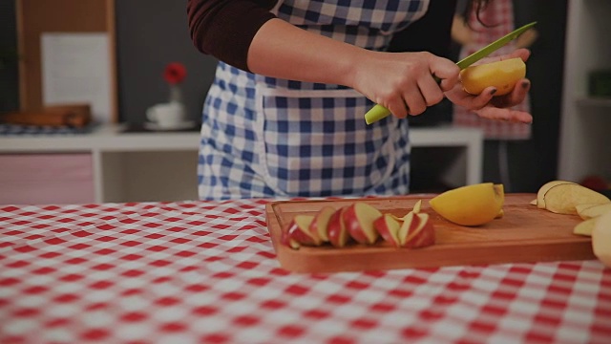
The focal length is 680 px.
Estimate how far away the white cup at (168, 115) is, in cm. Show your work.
Opposite edges: (147, 118), (185, 111)
Real size ≈ 14.2 cm
Size in pixels = √((185 − 147)² + (118 − 111)²) = 39 px
Distance = focal length × real size / size in pixels = 680 × 14.2 / 39 = 247.6 cm
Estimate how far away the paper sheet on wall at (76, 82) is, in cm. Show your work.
Opposite edges: (93, 32), (94, 120)
Real size ≈ 35.4 cm
Size in pixels = √((94 − 93)² + (120 − 32)²) = 88 px
Distance = focal length × real size / size in pixels = 680 × 35.4 / 88 = 273.5 cm
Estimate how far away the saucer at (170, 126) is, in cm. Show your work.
Opposite edges: (143, 127), (196, 124)
Real size ≈ 19.2 cm
Size in pixels = √((196 − 143)² + (127 − 124)²) = 53 px
Distance = focal length × real size / size in pixels = 680 × 19.2 / 53 = 246.3 cm
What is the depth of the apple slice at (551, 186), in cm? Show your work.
Opposite edges: (538, 207), (573, 182)
Real size ≈ 6.5 cm
Size in pixels = √((573 − 538)² + (207 − 182)²) = 43 px
Distance = focal length × real size / size in pixels = 680 × 6.5 / 43 = 102.8 cm
